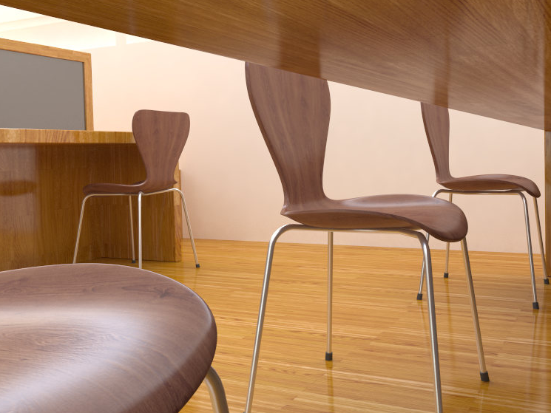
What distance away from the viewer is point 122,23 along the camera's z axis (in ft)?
0.95

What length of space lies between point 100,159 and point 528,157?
6.74ft

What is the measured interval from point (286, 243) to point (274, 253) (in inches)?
14.6

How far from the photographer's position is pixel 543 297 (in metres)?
2.20

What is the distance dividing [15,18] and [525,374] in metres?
4.16

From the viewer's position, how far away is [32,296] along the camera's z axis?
0.58 metres

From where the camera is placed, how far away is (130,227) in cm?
304

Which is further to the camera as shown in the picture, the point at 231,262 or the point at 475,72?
the point at 231,262

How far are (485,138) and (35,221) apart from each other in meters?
2.12

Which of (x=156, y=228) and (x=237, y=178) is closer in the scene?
(x=156, y=228)

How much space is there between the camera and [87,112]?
3.22 m

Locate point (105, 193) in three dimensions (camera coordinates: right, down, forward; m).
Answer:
(-0.72, -0.05, 2.78)

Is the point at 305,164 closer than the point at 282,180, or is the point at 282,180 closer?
the point at 282,180

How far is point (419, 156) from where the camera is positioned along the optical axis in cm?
330

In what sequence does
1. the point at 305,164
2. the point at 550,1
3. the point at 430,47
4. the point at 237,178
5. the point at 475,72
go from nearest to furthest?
1. the point at 550,1
2. the point at 430,47
3. the point at 475,72
4. the point at 305,164
5. the point at 237,178

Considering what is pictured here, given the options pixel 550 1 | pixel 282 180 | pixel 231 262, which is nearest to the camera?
pixel 550 1

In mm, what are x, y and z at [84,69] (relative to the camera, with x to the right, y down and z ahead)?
(-942, -679, 3196)

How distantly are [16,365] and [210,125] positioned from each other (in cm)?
346

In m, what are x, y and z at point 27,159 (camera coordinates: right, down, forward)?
(-1.08, -0.20, 2.84)

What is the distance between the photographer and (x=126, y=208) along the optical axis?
319cm

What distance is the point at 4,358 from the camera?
442 millimetres

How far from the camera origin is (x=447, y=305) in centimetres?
211

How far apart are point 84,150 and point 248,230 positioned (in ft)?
3.51
